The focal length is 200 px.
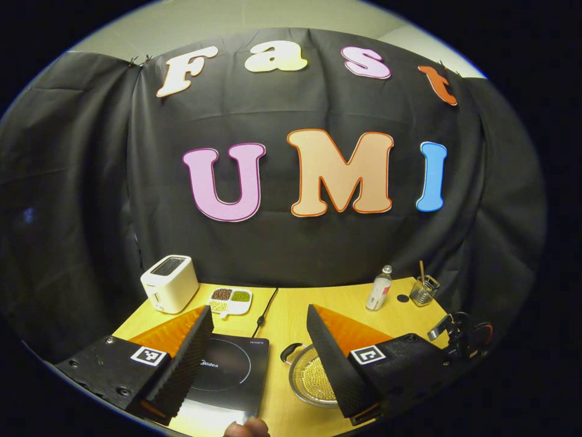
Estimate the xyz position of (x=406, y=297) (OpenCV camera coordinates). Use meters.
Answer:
(0.449, 0.322, 0.578)

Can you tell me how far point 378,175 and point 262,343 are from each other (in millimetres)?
627

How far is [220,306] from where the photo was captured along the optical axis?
1.784ft

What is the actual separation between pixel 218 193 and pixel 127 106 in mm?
650

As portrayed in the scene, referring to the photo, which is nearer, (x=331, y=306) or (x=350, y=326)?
(x=350, y=326)

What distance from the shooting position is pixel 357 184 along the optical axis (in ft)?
1.865

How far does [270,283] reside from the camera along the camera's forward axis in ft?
2.276

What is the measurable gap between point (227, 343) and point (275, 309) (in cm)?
23.0

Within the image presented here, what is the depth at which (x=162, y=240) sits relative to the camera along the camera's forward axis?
637 millimetres

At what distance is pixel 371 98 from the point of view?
0.479 m

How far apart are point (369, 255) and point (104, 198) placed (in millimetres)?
1029

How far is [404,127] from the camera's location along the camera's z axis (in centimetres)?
50.5

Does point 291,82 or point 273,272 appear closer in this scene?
point 291,82

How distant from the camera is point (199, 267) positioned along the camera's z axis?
67.2 cm

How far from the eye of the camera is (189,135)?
20.84 inches

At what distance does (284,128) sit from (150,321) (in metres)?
0.819

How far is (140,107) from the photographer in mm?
482

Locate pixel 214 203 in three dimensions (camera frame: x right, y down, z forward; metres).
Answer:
(-0.246, -0.059, 0.594)

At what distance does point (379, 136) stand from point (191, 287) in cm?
84.8

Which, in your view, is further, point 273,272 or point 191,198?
point 273,272

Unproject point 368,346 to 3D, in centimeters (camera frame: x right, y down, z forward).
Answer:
(4.7, 7.9, 7.9)
